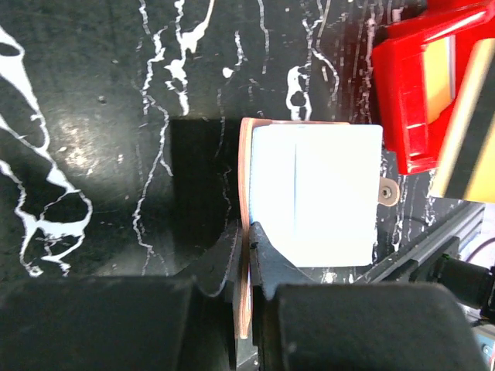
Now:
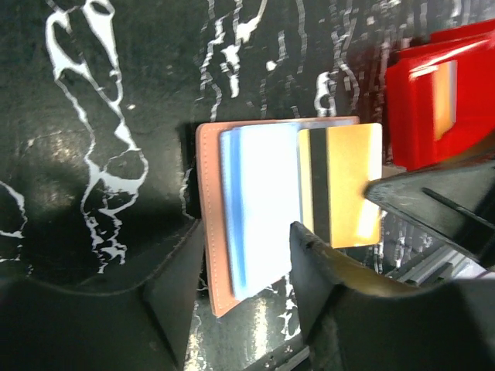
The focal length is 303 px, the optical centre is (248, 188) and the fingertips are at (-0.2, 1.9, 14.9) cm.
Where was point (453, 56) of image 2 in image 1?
[445, 34]
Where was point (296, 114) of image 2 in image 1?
[263, 118]
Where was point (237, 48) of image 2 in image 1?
[183, 61]
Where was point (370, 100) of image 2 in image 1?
[354, 87]
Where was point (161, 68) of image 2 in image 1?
[92, 101]
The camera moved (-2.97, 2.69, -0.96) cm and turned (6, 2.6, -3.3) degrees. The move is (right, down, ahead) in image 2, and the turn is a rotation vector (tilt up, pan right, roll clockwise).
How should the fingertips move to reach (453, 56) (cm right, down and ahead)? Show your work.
In image 1: (445, 34)
Lens distortion: small
With the camera's turn undone = (445, 34) rotated by (-6, -2.6, 3.3) degrees = (425, 86)
Disparity in y = 86 − 56 = 30 px
Pixels from centre = 86 − 188 = -102 px
Depth = (focal length × move down − pixels from centre × move ahead) / disparity = (303 × 2.69 − (-102) × (-0.96)) / 30 = (815.07 − 97.92) / 30 = 717.15 / 30 = 23.9 cm
Right of the camera ≈ 16.4 cm
Down from the camera ≈ -10.6 cm
Offset = (right, down, depth) − fingertips = (16.4, -10.6, 23.9) − (-0.2, 1.9, 14.9) = (16.6, -12.5, 9.0) cm
Between the fingers? no
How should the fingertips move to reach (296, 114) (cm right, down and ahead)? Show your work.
In image 1: (263, 118)
Lens distortion: small
With the camera's turn undone = (263, 118) rotated by (-6, -2.6, 3.3) degrees = (252, 151)
Disparity in x = 252 − 296 = -44 px
Pixels from centre = 252 − 248 = 4 px
Depth = (focal length × move right − pixels from centre × move ahead) / disparity = (303 × (-2.97) − 4 × (-0.96)) / (-44) = (-899.91 − (-3.84)) / (-44) = -896.07 / (-44) = 20.4 cm
Right of the camera = (x − centre x) × depth / focal length = (296 − 248) × 20.4 / 303 = 3.2 cm
Down from the camera = (y − centre y) × depth / focal length = (114 − 188) × 20.4 / 303 = -5.0 cm
Offset = (right, down, depth) − fingertips = (3.2, -5.0, 20.4) − (-0.2, 1.9, 14.9) = (3.4, -6.9, 5.5) cm
Between the fingers? no
